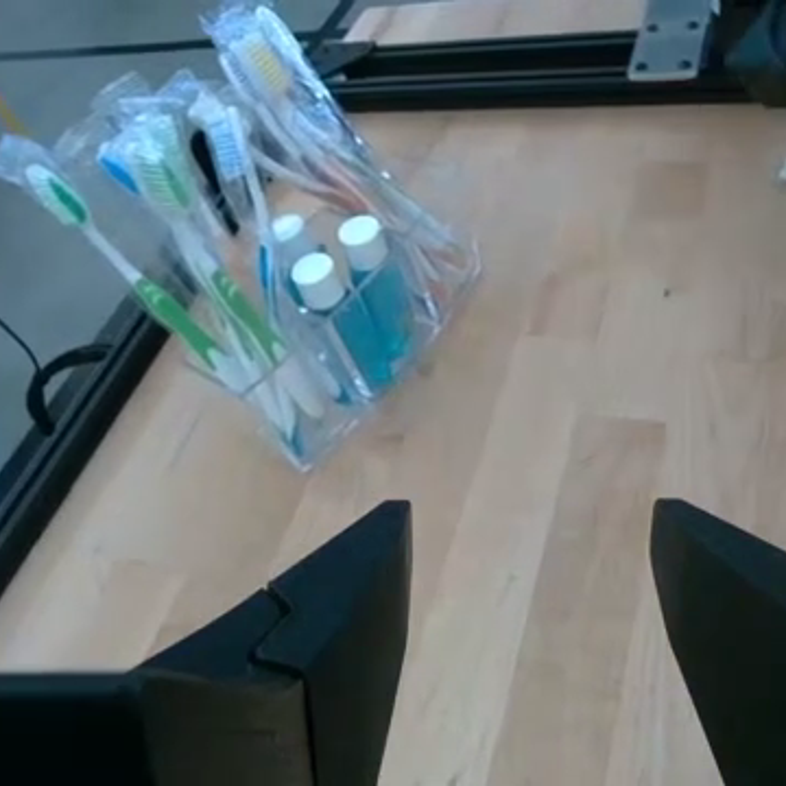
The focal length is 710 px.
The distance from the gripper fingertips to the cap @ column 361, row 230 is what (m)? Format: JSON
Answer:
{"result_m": 0.287}
